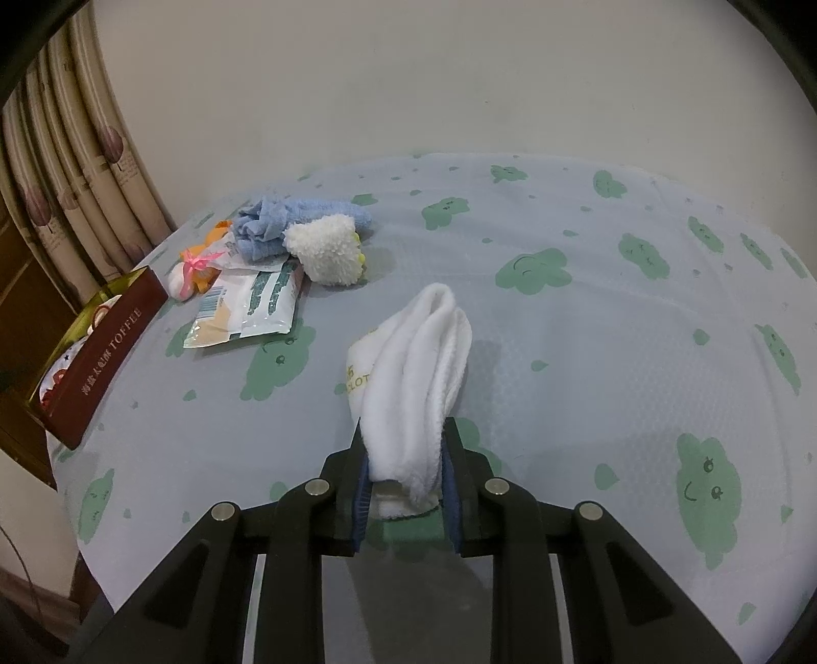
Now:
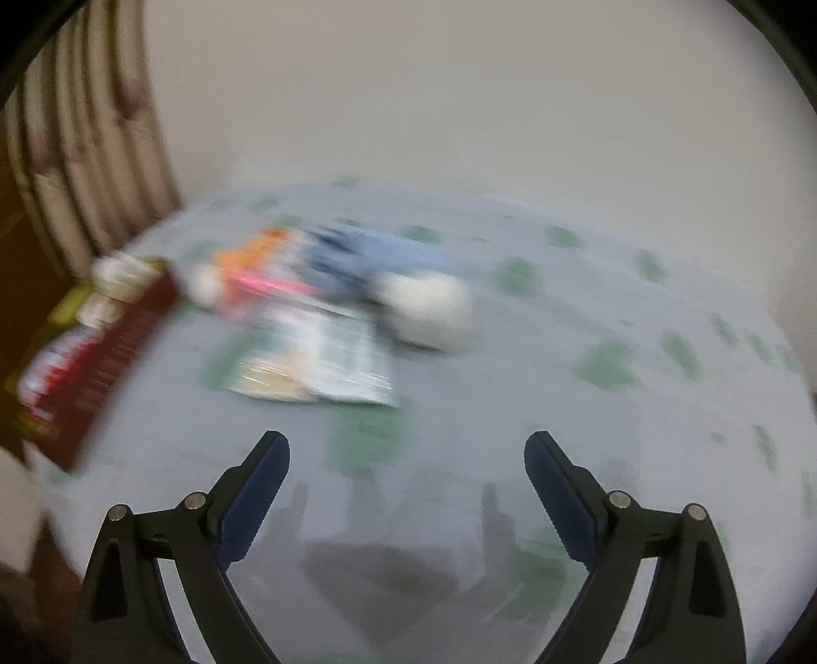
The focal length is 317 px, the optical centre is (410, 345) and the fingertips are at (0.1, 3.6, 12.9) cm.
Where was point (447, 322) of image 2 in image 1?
[345, 257]
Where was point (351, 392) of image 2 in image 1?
[258, 328]
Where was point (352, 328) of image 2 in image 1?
[270, 279]
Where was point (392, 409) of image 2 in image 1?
[294, 338]
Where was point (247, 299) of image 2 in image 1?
[203, 282]
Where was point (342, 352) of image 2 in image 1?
[257, 299]
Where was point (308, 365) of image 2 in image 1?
[230, 314]
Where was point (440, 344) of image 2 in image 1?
[340, 276]
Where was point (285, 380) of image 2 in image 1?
[212, 329]
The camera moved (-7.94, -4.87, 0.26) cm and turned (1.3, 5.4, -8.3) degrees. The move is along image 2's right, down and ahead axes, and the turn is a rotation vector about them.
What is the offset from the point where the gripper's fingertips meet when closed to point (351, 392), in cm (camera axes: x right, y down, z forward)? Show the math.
Match in image 1: (258, 328)
Lens distortion: too large to triangulate
Depth by eye: about 17.6 cm
Right of the camera = (x - centre x) * depth / focal length = (351 - 410) * 17.6 / 317 = -3.3 cm
Down from the camera = (y - centre y) * depth / focal length = (392 - 345) * 17.6 / 317 = 2.6 cm
From the fingertips = (right, down, depth) - fingertips = (-3.3, 2.6, 17.6) - (0.1, 3.6, 12.9) = (-3.4, -1.0, 4.7) cm
Would closing now pinch that exact spot? no
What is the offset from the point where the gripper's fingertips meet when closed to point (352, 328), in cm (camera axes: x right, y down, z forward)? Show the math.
Match in image 1: (270, 279)
Lens distortion: too large to triangulate
Depth by eye: about 19.7 cm
Right of the camera = (x - centre x) * depth / focal length = (352 - 410) * 19.7 / 317 = -3.6 cm
Down from the camera = (y - centre y) * depth / focal length = (328 - 345) * 19.7 / 317 = -1.1 cm
From the fingertips = (right, down, depth) - fingertips = (-3.6, -1.1, 19.7) - (0.1, 3.6, 12.9) = (-3.7, -4.7, 6.8) cm
Would closing now pinch that exact spot? no
